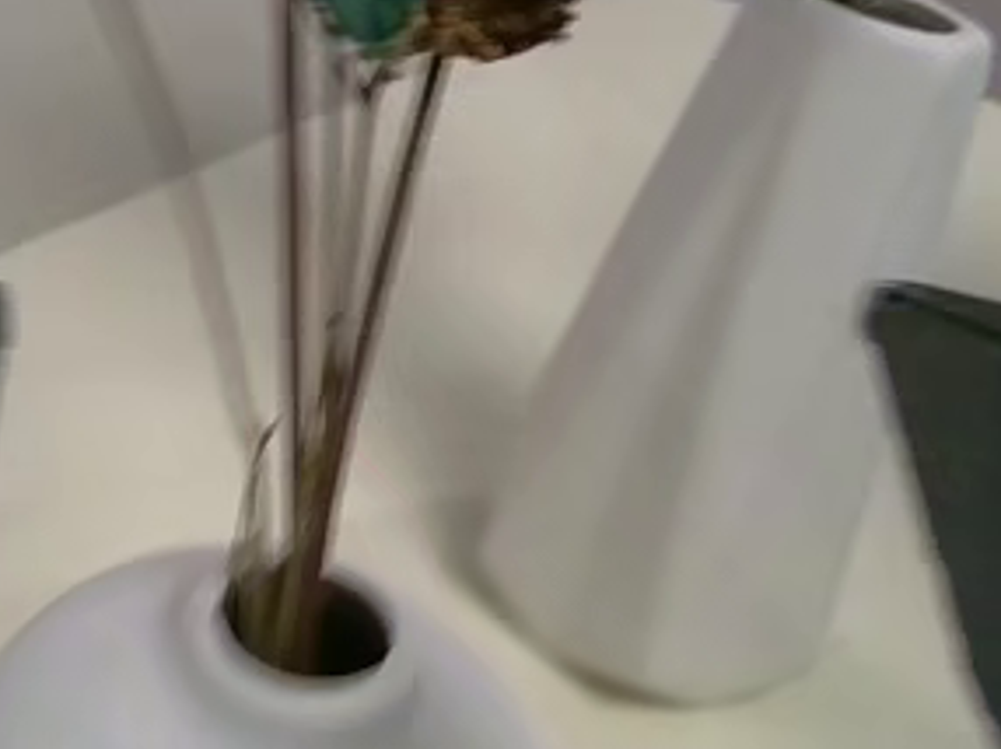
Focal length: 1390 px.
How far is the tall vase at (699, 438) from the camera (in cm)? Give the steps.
True size ≈ 14.0 cm
Edges: (624, 688), (831, 5)
Size in the image = √((831 − 624)² + (688 − 5)²) = 714 px
Depth = focal length × true size / size in the image = 1390 × 14.0 / 714 = 27.3 cm
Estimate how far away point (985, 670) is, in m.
0.088
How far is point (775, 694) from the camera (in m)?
0.297
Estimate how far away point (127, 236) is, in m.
0.414
